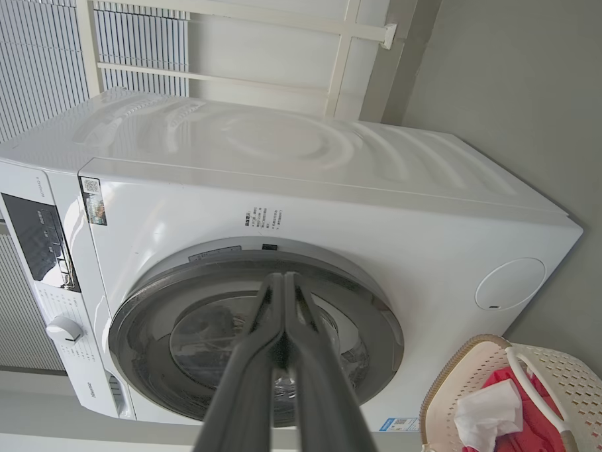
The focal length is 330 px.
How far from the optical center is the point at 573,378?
0.435 metres

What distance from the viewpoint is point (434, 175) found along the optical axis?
56.7 cm

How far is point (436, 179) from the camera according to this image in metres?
0.553

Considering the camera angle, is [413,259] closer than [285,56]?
Yes

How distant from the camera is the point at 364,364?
524 mm

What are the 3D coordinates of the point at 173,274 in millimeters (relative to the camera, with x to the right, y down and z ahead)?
(-171, 64, 416)

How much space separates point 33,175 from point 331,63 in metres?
1.087

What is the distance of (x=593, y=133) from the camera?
1.707 feet

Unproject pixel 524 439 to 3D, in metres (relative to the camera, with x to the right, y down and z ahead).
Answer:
(0.301, 0.285, 0.426)

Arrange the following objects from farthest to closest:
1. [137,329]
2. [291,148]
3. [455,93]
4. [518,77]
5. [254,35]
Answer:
1. [254,35]
2. [455,93]
3. [518,77]
4. [291,148]
5. [137,329]

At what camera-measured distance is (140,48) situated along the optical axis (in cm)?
112.8

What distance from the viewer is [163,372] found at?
535mm

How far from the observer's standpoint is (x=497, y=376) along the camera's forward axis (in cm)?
52.0

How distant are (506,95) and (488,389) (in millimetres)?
577

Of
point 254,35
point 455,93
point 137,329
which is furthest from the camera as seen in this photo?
point 254,35

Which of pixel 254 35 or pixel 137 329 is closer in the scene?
pixel 137 329

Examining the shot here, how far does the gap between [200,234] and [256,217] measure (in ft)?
0.256

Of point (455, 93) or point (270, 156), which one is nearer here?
point (270, 156)

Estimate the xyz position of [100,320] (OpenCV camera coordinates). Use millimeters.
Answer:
(-328, 153, 489)

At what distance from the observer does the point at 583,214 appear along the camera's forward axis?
0.516 metres

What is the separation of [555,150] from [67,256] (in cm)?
79.3

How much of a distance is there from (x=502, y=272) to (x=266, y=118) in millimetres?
493

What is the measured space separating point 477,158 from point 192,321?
630mm
